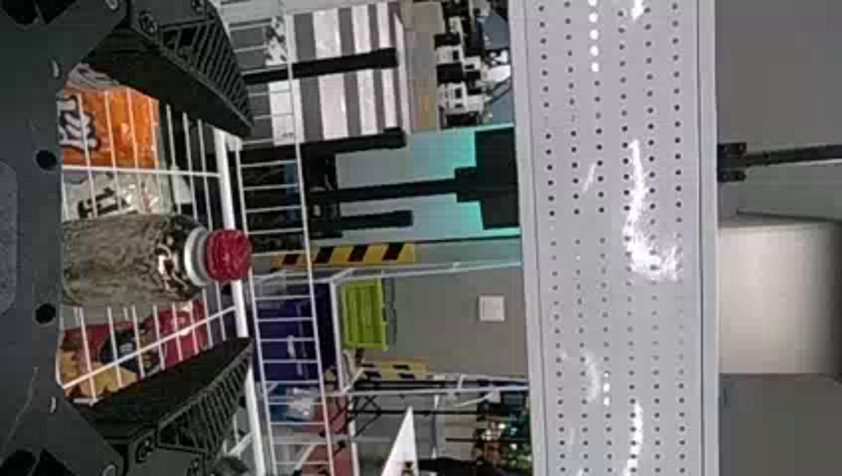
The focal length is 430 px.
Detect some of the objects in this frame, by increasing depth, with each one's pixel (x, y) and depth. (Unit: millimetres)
bottle with red cap: [134, 258], 279 mm
orange snack bag: [116, 125], 484 mm
red snack bag: [102, 350], 485 mm
green plastic bin: [362, 302], 1947 mm

